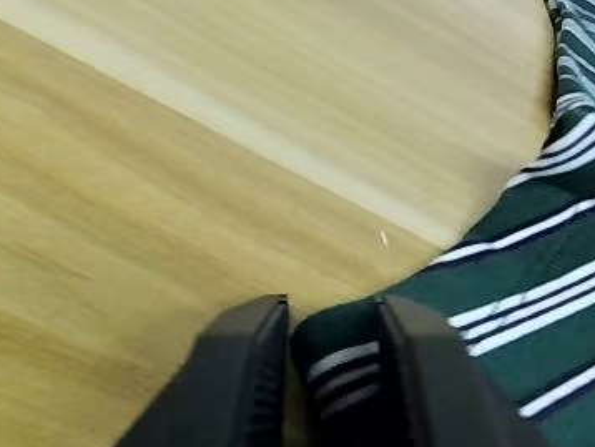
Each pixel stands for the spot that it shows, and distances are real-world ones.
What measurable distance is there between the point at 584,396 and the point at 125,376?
0.09 metres

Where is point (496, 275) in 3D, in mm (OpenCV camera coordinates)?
(47, 12, 116)

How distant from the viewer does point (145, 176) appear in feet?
0.35

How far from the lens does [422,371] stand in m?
0.07

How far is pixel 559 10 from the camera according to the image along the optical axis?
241 mm

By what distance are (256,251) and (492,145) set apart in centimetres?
9.5

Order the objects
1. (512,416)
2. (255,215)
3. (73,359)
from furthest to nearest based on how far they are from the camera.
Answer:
(255,215) > (73,359) > (512,416)

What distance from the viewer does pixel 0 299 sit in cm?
8.2

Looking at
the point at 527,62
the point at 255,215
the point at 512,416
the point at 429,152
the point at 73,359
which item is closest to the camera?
the point at 512,416

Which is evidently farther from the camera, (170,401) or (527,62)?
(527,62)

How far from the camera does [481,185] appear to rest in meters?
0.14

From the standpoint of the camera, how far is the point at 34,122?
0.342ft

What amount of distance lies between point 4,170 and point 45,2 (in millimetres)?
52

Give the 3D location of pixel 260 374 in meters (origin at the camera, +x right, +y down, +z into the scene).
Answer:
(-0.005, 0.022, 0.071)

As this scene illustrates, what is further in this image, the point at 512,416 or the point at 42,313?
the point at 42,313

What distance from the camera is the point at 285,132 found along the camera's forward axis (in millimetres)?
130

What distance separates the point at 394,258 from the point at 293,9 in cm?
9.2

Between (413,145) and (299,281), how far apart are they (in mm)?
63

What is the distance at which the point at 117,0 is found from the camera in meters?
0.14

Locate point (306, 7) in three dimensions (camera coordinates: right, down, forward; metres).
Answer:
(0.003, -0.070, 0.169)

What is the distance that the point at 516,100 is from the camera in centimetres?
18.4

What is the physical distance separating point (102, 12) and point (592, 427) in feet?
0.47
